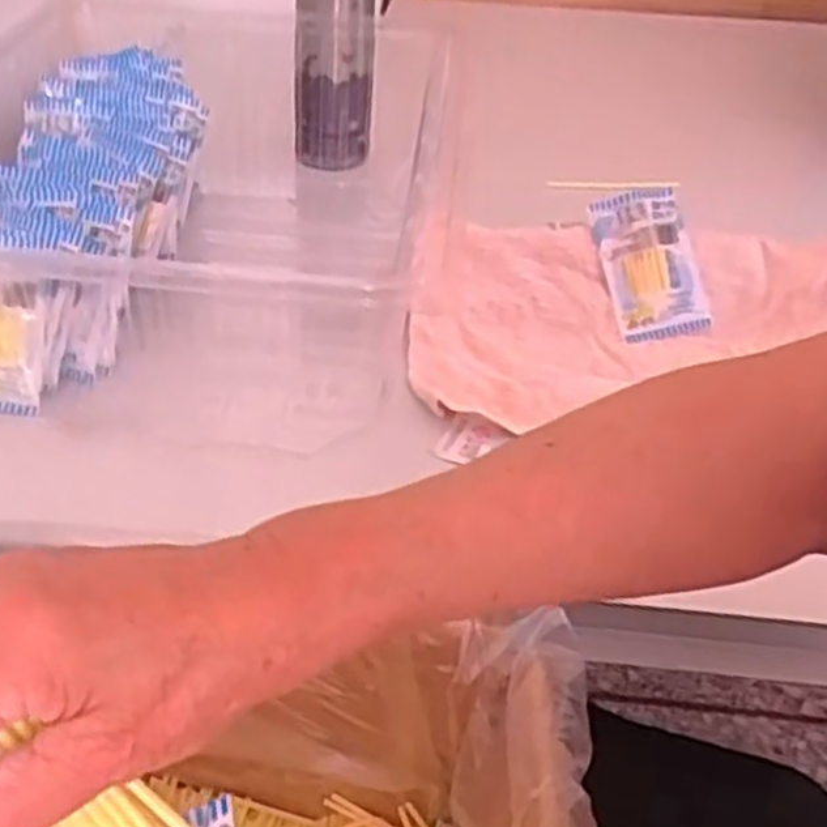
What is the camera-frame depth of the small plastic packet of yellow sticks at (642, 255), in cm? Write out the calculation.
Opposite edges: (626, 190), (670, 338)
Real span across the view ≈ 10.7 cm
Span in pixels = √((670 - 626)² + (338 - 190)²) = 154 px
Focal length ≈ 930 px
Depth = focal length × real span / span in pixels = 930 × 10.7 / 154 = 64.6 cm
